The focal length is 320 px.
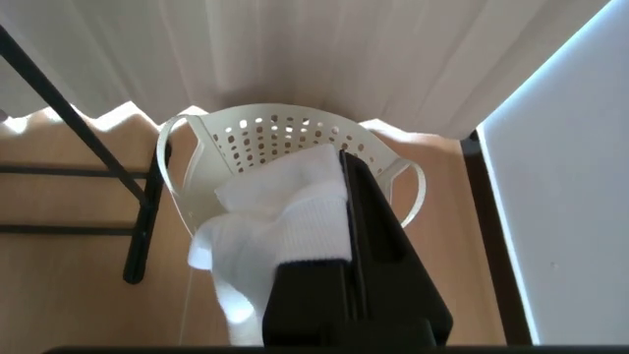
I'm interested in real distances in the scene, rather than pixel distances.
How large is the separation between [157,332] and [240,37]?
0.71 meters

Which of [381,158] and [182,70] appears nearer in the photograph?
[381,158]

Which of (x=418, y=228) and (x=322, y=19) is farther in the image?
(x=418, y=228)

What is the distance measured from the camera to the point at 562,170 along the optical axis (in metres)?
0.70

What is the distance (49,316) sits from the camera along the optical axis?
735mm

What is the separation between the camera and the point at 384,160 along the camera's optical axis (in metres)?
0.67

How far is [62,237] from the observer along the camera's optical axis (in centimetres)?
81.9

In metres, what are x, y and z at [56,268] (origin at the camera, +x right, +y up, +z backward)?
(-0.629, -0.223, -0.784)

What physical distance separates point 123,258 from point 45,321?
197 millimetres

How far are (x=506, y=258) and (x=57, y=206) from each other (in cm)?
121.1

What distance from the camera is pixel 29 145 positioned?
3.057ft

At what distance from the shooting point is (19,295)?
0.75 meters

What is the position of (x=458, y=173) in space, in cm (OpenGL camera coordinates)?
(47.5, 1.6, -103.9)

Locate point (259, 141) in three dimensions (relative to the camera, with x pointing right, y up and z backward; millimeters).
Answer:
(-125, 89, -771)

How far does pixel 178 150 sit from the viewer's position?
0.98 m

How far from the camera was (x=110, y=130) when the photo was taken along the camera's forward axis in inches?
38.77

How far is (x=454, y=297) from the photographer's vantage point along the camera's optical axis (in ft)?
2.82

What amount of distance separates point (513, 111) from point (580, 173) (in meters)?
0.28

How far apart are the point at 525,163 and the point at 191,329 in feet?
3.02

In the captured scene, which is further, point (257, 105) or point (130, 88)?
point (130, 88)

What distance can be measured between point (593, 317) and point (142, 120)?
1.24m
